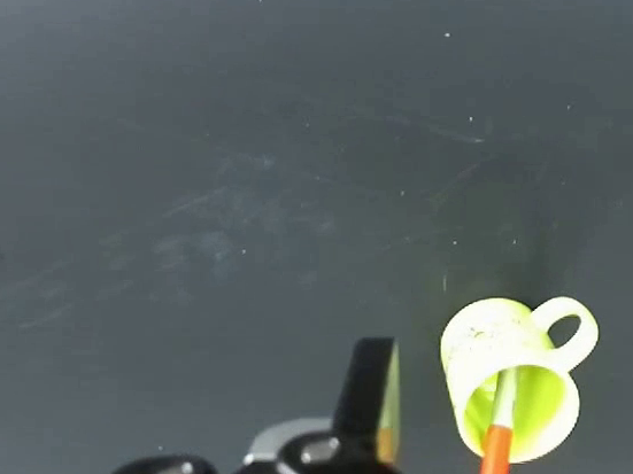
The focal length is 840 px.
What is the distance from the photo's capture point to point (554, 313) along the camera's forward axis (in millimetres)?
606

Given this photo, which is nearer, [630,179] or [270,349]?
[630,179]

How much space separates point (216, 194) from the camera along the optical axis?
1.981 feet

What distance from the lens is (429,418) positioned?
679 millimetres

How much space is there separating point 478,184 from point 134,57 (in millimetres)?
241

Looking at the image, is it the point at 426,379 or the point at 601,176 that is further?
the point at 426,379

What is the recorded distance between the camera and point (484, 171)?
1.960 ft

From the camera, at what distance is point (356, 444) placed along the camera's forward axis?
0.119 m

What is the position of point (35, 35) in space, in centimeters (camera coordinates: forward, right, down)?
(56.4, -16.8, -12.3)

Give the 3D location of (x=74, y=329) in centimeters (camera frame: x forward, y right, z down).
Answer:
(64.5, -17.0, 6.8)

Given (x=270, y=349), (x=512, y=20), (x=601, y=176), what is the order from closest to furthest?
1. (x=512, y=20)
2. (x=601, y=176)
3. (x=270, y=349)

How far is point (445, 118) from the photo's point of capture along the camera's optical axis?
0.583 metres

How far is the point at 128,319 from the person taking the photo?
642 millimetres

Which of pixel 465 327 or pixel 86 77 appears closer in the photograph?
pixel 86 77

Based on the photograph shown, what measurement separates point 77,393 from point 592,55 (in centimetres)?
44.9

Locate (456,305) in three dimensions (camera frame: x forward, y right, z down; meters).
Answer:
(0.639, 0.107, 0.053)

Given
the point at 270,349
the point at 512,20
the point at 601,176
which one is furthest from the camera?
the point at 270,349

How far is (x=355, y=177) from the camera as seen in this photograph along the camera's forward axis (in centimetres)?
59.9

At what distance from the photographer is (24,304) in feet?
2.088

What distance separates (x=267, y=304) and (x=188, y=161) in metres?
0.119

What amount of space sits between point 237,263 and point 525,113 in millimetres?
232

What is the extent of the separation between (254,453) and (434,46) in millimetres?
350

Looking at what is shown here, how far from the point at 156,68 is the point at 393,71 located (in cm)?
15.1
